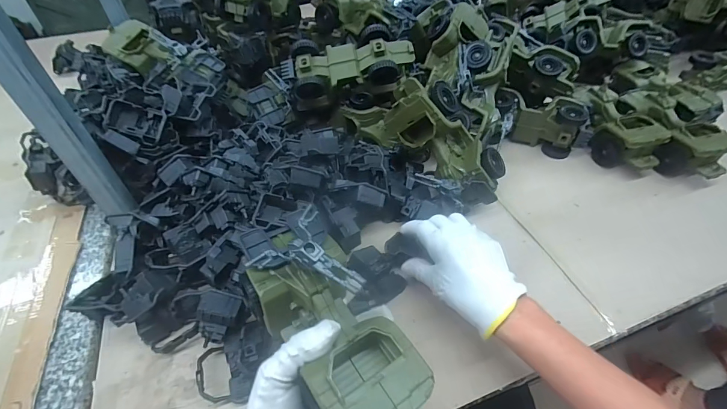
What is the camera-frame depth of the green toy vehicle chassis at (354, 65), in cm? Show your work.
Edges: (296, 77), (414, 55)
Actual span across the line of sight: about 18.9 cm
Span in the image = sqrt((414 - 296)^2 + (77 - 55)^2) = 120 px
Focal length: about 350 px
Depth = focal length * actual span / span in the image = 350 * 18.9 / 120 = 55.1 cm
